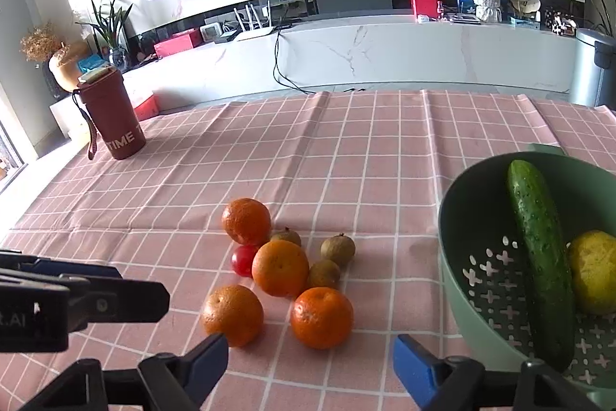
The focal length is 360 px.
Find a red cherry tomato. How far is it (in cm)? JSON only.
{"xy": [243, 261], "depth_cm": 29.9}
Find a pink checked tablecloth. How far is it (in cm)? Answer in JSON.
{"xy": [365, 163], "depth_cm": 40.1}
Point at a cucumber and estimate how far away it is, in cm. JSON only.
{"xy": [541, 258], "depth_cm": 20.4}
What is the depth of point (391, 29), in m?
1.368
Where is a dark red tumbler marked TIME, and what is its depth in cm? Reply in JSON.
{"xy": [113, 117], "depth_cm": 50.0}
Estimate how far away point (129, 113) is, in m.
0.520
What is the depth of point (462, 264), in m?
0.255
